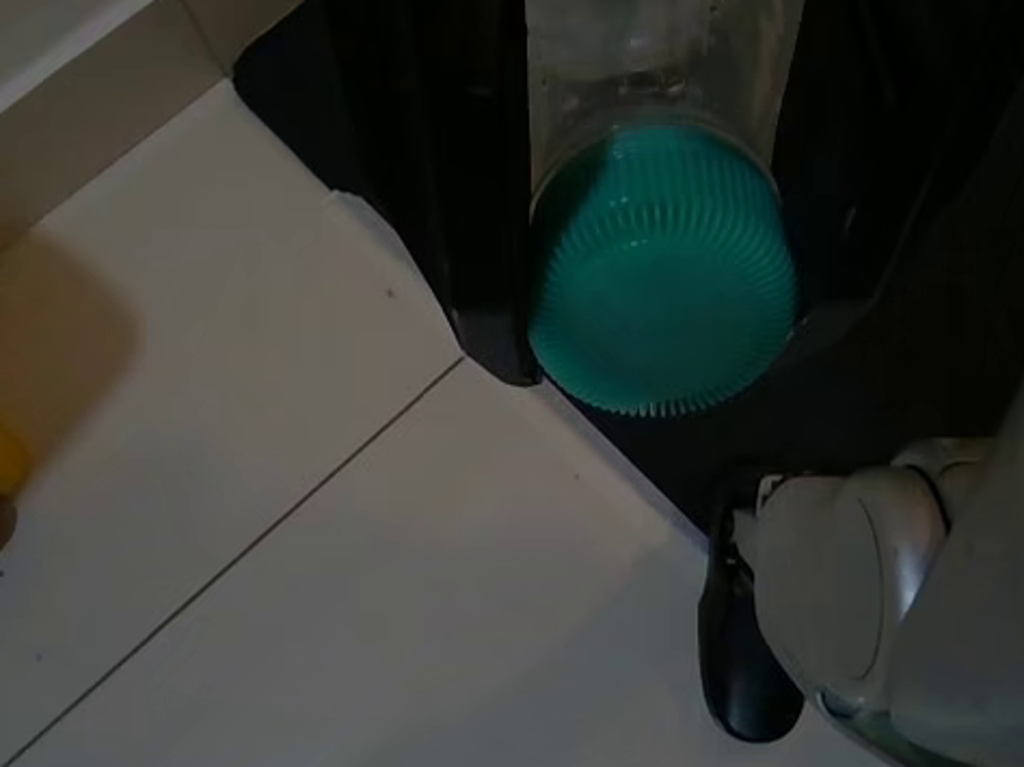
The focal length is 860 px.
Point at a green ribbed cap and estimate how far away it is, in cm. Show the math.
Pixel: (664, 303)
Edges: (658, 416), (670, 126)
Apparent span = sqrt((670 - 658)**2 + (416 - 126)**2) = 290 px
Physical span ~ 2.8 cm
Distance = focal length * physical span / apparent span = 860 * 2.8 / 290 = 8.3 cm
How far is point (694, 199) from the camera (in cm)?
7.6
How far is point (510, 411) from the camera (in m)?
0.609
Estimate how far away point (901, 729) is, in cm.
24.8
